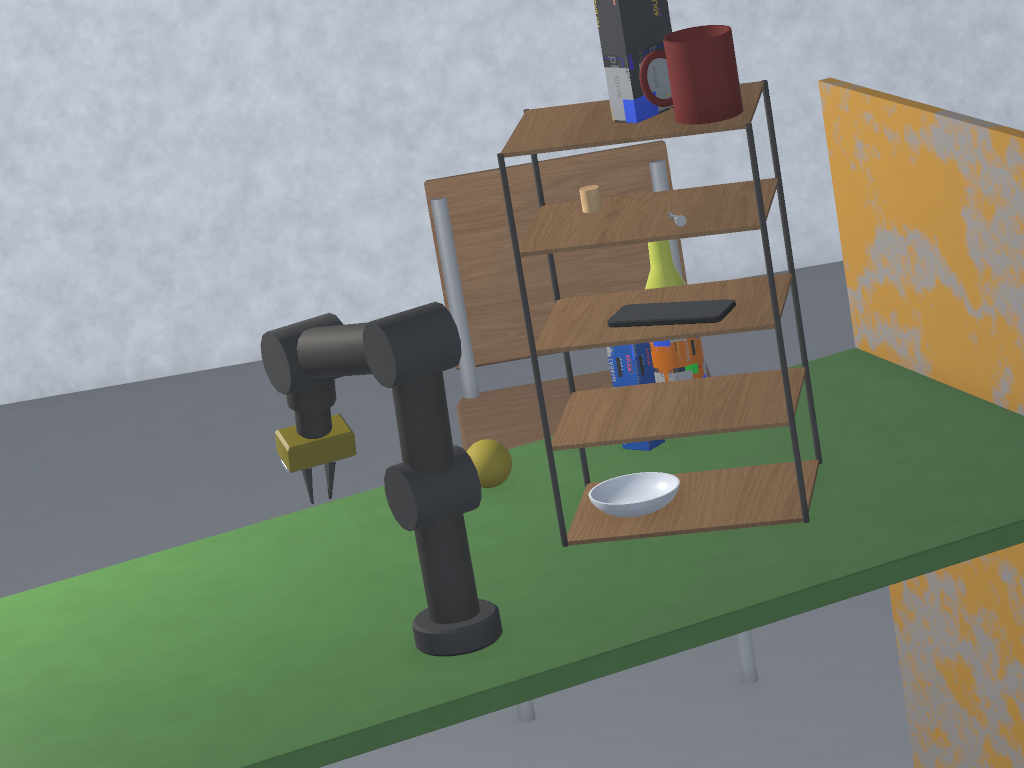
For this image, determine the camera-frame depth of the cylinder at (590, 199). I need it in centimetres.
~489 cm
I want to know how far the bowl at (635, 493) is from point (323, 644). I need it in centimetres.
~54 cm
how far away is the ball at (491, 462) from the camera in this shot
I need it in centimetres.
~511 cm
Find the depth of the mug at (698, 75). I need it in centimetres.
~468 cm
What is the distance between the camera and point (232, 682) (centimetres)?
~460 cm
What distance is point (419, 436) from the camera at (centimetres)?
~449 cm
